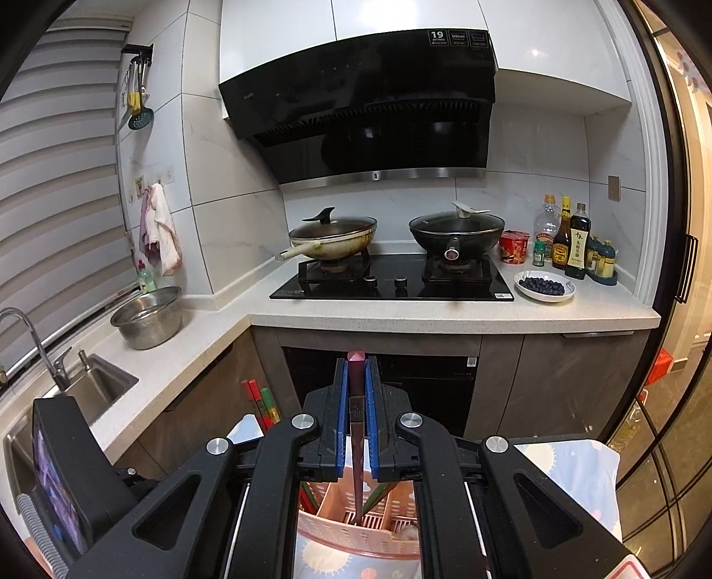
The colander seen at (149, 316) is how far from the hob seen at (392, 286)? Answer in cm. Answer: Approx. 73.7 centimeters
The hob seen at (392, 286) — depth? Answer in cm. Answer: Approx. 86.2 centimeters
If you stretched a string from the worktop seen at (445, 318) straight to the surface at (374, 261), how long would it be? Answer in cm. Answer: Approx. 51.4 centimeters
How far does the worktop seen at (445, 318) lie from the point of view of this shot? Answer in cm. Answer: Approx. 65.7 centimeters
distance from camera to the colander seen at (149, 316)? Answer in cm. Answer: Approx. 60.5 centimeters
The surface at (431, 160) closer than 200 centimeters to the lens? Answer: Yep
